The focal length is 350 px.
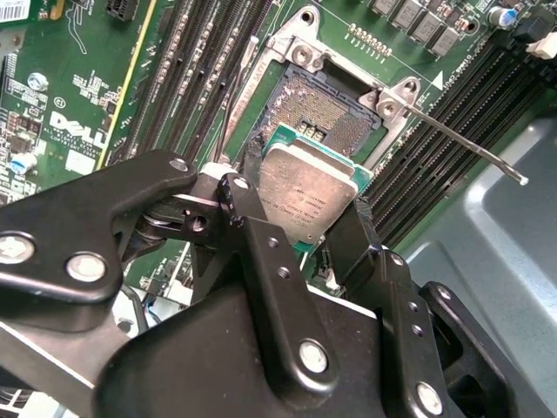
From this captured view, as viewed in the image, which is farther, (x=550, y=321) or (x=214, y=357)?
(x=550, y=321)

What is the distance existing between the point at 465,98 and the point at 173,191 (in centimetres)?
14.0

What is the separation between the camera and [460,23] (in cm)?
14.2

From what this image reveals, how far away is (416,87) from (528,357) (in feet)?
0.388

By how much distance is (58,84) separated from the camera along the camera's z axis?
15.6 cm

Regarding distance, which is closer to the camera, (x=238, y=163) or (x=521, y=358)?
(x=521, y=358)

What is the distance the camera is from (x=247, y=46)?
0.482 feet

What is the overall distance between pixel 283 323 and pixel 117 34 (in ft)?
0.467

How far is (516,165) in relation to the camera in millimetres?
172

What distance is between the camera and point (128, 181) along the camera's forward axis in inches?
3.47

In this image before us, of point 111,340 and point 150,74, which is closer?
point 111,340

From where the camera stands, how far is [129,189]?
8.6cm

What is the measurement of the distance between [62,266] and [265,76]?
121mm

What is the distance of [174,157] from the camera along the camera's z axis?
108 millimetres

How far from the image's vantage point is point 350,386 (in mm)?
69

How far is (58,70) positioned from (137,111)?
0.038 m

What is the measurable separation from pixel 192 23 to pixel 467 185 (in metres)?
0.159

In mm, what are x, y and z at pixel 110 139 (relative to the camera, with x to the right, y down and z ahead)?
(-66, -27, 135)

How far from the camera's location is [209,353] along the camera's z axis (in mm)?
61

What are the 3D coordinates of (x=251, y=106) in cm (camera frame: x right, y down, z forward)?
(-1.2, -4.7, 16.1)

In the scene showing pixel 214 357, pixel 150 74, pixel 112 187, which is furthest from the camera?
pixel 150 74

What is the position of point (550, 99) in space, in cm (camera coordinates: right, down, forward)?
(12.9, -5.1, 16.1)

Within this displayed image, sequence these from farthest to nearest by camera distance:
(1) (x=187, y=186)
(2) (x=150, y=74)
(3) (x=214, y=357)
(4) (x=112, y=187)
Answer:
1. (2) (x=150, y=74)
2. (1) (x=187, y=186)
3. (4) (x=112, y=187)
4. (3) (x=214, y=357)
